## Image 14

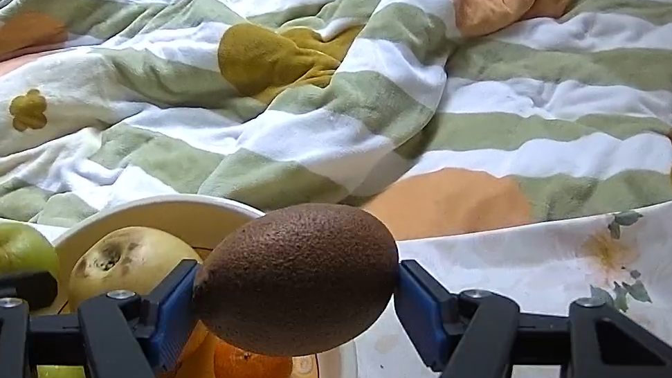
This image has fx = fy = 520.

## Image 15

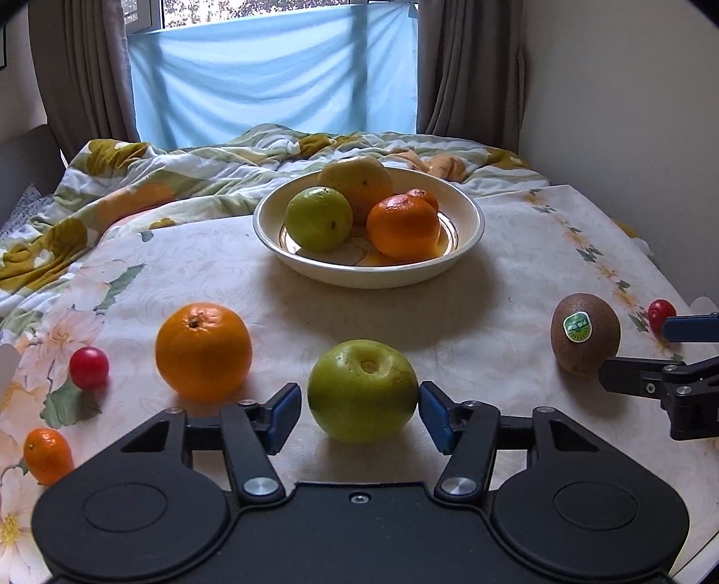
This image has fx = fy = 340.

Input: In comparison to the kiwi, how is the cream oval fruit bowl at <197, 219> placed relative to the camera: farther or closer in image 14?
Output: farther
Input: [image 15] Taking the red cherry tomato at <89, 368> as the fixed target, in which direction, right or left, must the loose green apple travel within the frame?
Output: left
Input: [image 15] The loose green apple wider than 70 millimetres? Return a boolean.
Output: false
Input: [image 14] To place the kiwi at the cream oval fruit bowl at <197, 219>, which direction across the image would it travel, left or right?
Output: left
